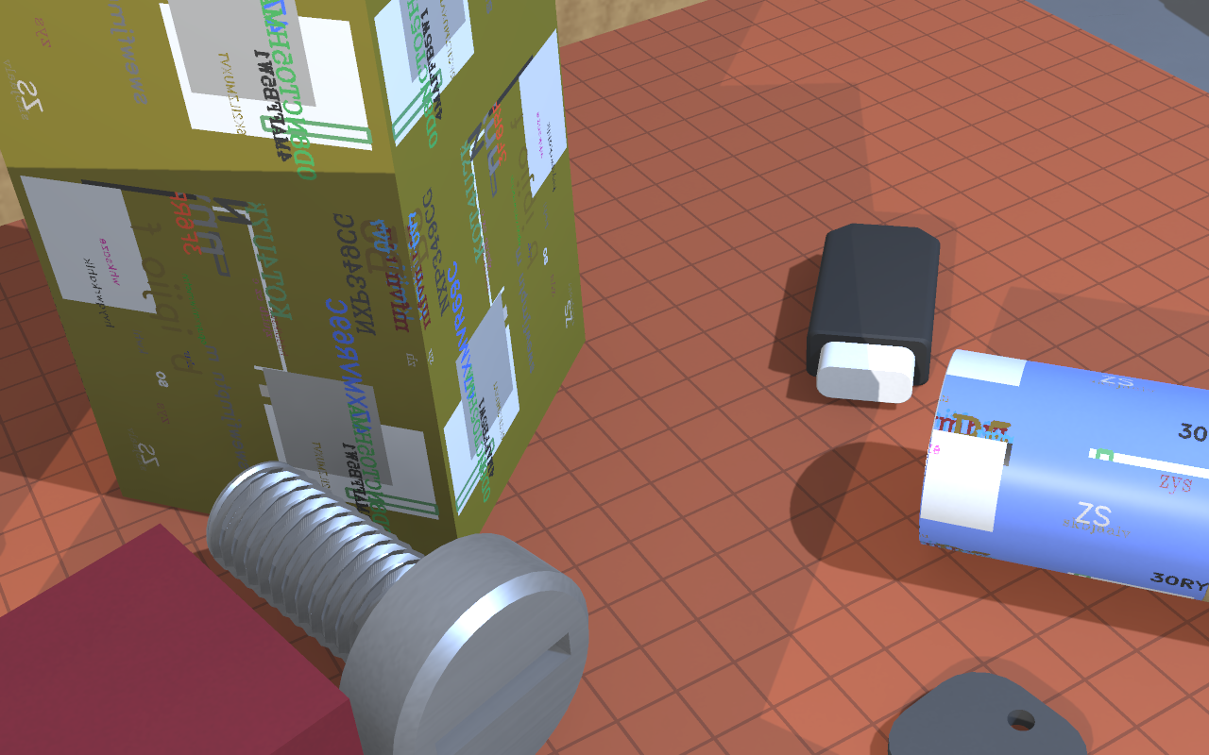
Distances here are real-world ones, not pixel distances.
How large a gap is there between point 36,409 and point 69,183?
0.08m

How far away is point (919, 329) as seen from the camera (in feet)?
0.95

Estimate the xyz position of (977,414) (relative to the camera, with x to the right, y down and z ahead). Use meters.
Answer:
(0.058, 0.006, 0.241)

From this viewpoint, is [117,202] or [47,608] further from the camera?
[117,202]

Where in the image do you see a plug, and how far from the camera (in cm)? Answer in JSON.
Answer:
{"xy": [874, 312], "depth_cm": 29.5}

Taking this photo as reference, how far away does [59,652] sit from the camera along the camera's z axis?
19.6 centimetres

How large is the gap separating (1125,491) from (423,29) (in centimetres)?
12.4

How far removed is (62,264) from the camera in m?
0.25

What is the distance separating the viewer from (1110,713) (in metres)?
0.23

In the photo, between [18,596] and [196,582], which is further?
[18,596]

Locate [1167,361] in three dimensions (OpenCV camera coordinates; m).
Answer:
(0.108, -0.003, 0.296)

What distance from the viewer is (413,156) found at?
0.22 meters

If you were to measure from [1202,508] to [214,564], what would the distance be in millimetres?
162

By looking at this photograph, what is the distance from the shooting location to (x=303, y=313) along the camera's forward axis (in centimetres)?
23.9

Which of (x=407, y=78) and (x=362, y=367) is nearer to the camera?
(x=407, y=78)

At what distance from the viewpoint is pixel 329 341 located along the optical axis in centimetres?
24.1

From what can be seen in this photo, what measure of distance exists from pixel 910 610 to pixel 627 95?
7.23 inches

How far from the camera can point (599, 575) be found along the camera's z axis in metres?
0.26
